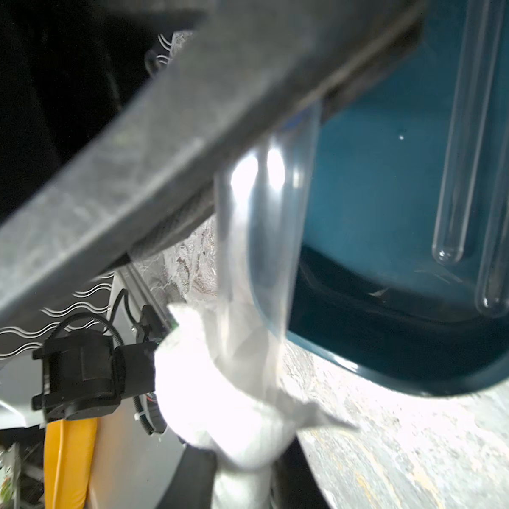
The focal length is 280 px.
**Question:** So how far away from us is the teal tray @ [435, 384] in this picture, in cm? Digits only.
**Answer:** 10.7

**Question:** Align with the teal tray @ [435, 384]: left or right?
**Answer:** right

